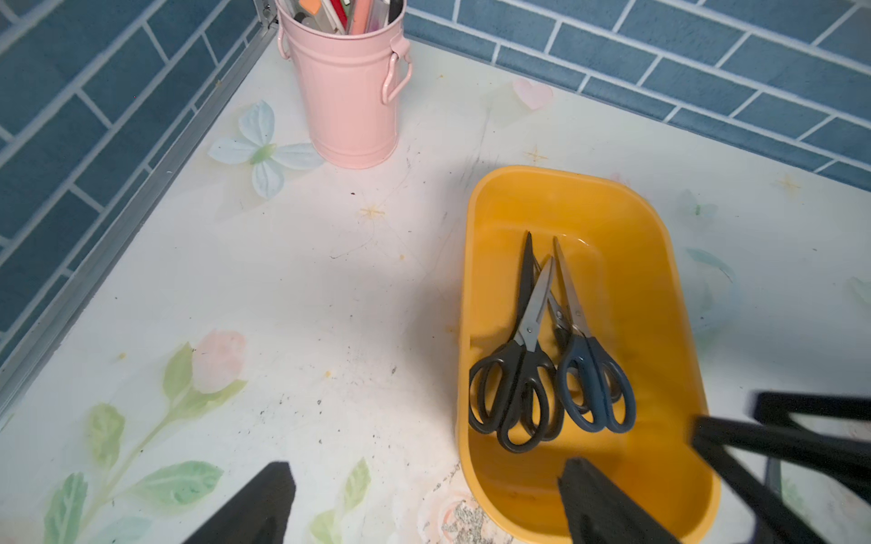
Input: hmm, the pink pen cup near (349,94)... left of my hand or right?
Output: Left!
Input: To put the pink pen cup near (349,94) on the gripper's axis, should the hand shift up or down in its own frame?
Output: Move up.
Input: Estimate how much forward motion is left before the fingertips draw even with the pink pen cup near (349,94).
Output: 21.9 cm more.
